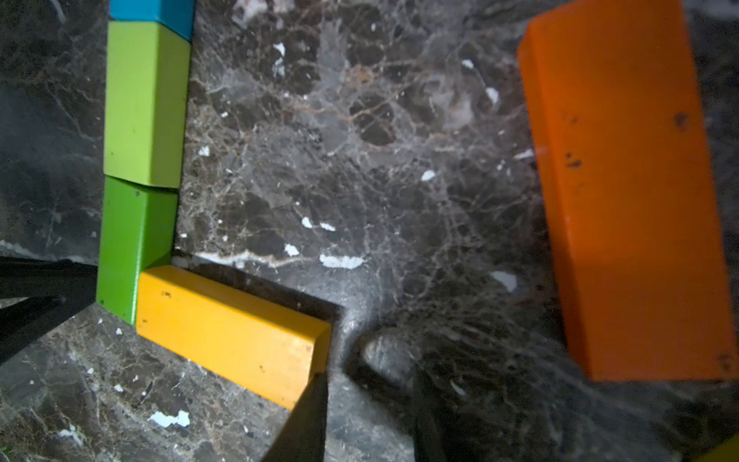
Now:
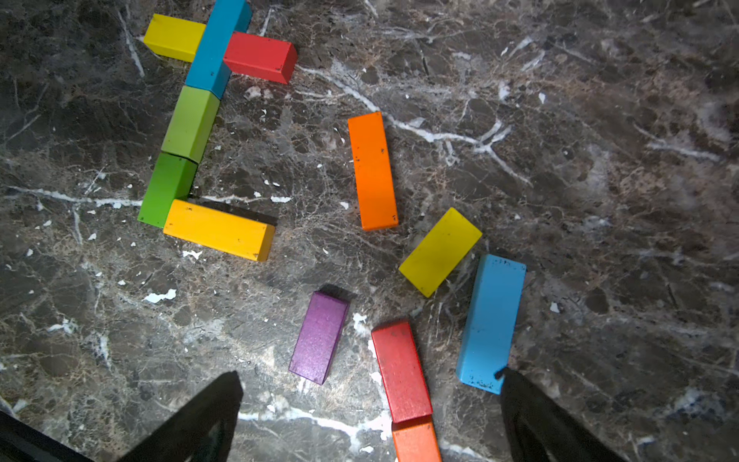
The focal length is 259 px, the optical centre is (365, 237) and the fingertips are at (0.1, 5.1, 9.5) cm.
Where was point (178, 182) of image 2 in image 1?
[142, 238]
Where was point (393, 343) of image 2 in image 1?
out of view
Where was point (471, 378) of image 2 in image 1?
out of view
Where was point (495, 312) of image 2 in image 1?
out of view
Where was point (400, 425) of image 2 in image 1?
out of view
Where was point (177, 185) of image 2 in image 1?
[142, 245]
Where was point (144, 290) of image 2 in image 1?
[147, 404]
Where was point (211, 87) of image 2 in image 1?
[158, 11]
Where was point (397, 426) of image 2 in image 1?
out of view
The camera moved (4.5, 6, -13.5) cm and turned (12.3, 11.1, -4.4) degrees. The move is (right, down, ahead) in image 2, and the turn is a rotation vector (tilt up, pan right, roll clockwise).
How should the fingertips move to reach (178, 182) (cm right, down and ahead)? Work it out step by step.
Match in image 1: (142, 238)
Lens distortion: small
Without the rotation = (142, 238) rotated by (-12.3, -11.1, 4.4) degrees = (28, 277)
Shift in x = 28 - 178 = -150 px
Pixels from centre = 28 - 365 = -337 px
Depth = (focal length · move right - pixels from centre · move ahead) / shift = (259 · 4.5 - (-337) · (-13.5)) / (-150) = (1165.5 - 4549.5) / (-150) = -3384 / (-150) = 22.6 cm
Right of the camera ≈ -16.4 cm
Down from the camera ≈ -4.5 cm
Offset = (right, down, depth) - fingertips = (-16.4, -4.5, 22.6) - (0.1, 5.1, 9.5) = (-16.5, -9.6, 13.1) cm
Would the fingertips close on that exact spot? no
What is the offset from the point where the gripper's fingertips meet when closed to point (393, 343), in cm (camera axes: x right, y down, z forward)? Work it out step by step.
Match in image 1: out of view, so can't triangulate
Depth by eye ≈ 18.9 cm
Right of the camera ≈ 2.0 cm
Down from the camera ≈ 7.2 cm
Offset = (right, down, depth) - fingertips = (2.0, 7.2, 18.9) - (0.1, 5.1, 9.5) = (1.9, 2.1, 9.4) cm
Would the fingertips close on that exact spot? no
